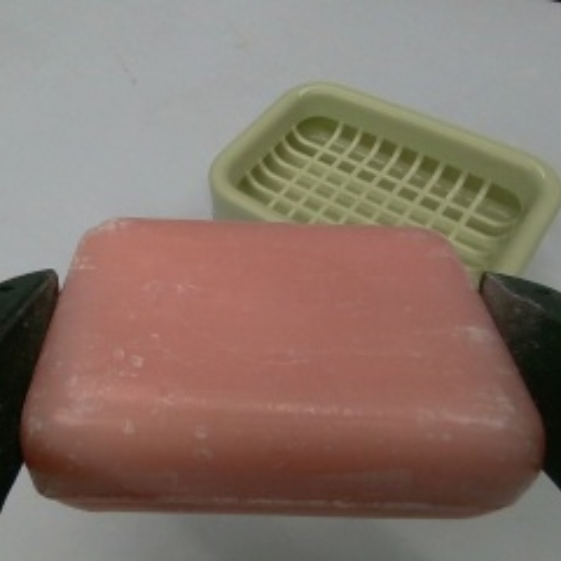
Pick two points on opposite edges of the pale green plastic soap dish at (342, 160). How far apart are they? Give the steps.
Real size ≈ 12.4 cm
Opposite edges: (234, 141), (553, 215)
Size in the image = √((553 − 234)² + (215 − 141)²) = 327 px
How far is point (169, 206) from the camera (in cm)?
24.5
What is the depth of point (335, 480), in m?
0.068
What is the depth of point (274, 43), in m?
0.311
